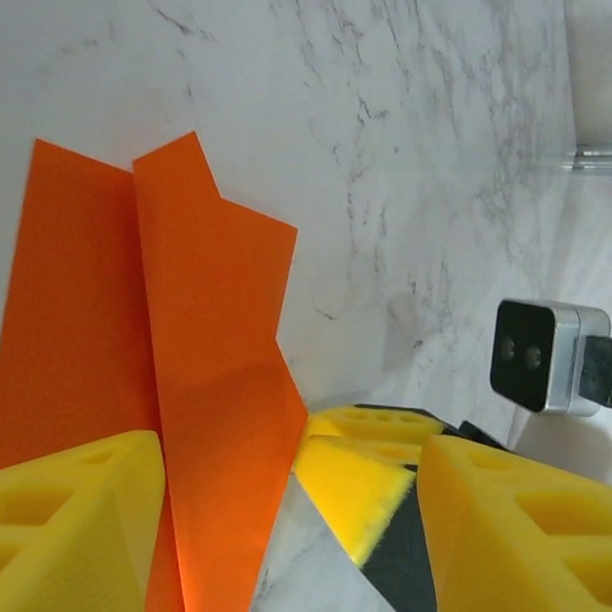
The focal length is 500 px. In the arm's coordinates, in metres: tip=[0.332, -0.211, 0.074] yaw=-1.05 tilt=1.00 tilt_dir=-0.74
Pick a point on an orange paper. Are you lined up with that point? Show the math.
Orange paper: pixel (216, 255)
Spot straight below the gripper: (93, 381)
Gap right in the image: about 0.034 m
Gap up in the image: about 0.030 m
Image right, in the arm's axes = (cos(yaw), sin(yaw)) = (cos(-1.05), sin(-1.05)) = (0.498, -0.867)
Image up, in the arm's axes = (-sin(yaw), cos(yaw)) = (0.867, 0.498)
Move = gap right * image right + gap up * image up = 0.034 * (0.498, -0.867) + 0.030 * (0.867, 0.498) = (0.043, -0.015) m
New position = tip + move = (0.332, -0.211) + (0.043, -0.015) = (0.375, -0.226) m
Distance to move = sqrt(0.043^2 + (-0.015)^2) = 0.046 m
Lined up (within 0.02 m)? 0.046 >= 0.02, so no
